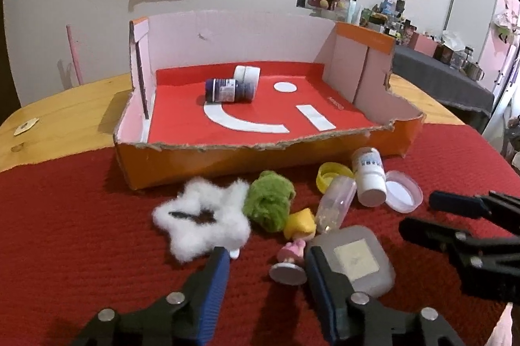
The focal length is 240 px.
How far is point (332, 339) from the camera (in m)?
0.063
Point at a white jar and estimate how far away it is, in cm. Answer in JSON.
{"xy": [368, 168], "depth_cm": 17.6}
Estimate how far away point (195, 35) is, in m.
0.262
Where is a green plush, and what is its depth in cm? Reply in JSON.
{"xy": [271, 193], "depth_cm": 14.0}
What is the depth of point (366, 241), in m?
0.134
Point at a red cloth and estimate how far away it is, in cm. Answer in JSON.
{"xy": [66, 244], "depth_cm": 12.5}
